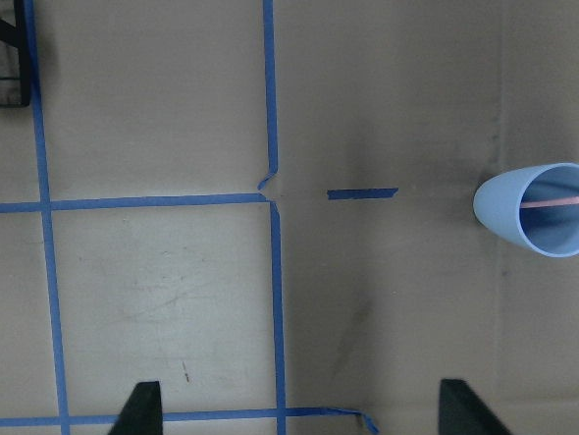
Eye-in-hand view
Would you say the cup near (536, 210) is less than 18 centimetres from the gripper's fingertips?
No

